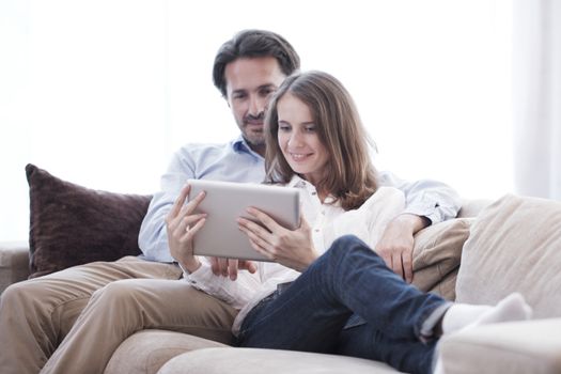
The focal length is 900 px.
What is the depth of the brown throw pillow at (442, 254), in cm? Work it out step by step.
Opposite edges: (468, 217), (448, 299)
Actual size ≈ 20.2 cm
Apparent size = sqrt((468 - 448)^2 + (299 - 217)^2) = 84 px
Depth = focal length * actual size / apparent size = 900 * 20.2 / 84 = 216.4 cm
